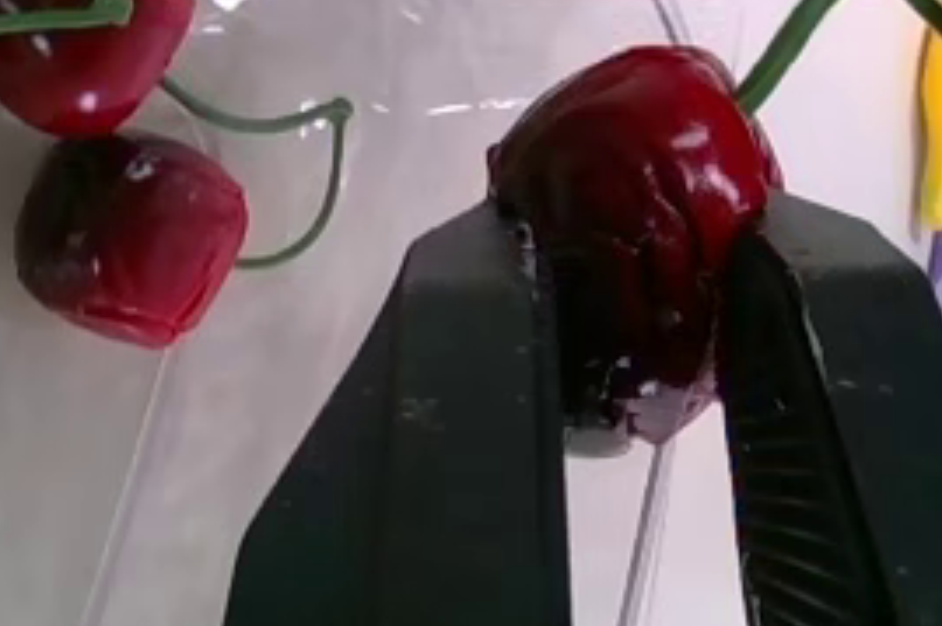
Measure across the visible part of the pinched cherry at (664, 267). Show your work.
Actual size ~ 2.4 cm
Edges: (594, 68), (710, 395)
Apparent size = sqrt((710 - 594)**2 + (395 - 68)**2) = 347 px
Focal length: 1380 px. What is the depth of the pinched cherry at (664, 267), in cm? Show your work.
Depth = focal length * actual size / apparent size = 1380 * 2.4 / 347 = 9.5 cm
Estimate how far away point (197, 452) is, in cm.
21.0
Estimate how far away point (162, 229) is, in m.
0.179
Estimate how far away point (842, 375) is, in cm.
7.2
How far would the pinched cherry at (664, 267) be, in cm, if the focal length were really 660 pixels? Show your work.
Depth = focal length * actual size / apparent size = 660 * 2.4 / 347 = 4.6 cm
